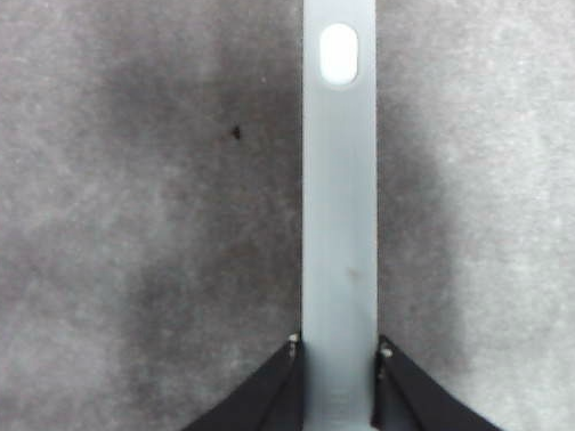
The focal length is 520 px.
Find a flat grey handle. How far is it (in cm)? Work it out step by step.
Location: (338, 260)
Opposite edges: (302, 248), (377, 248)
Size in pixels = 377 − 302 = 75 px
Actual size ≈ 1.7 cm
Depth = focal length × actual size ÷ size in pixels = 520 × 1.7 ÷ 75 = 11.8 cm
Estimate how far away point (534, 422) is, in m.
0.153
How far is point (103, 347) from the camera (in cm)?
13.5
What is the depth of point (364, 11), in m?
0.120
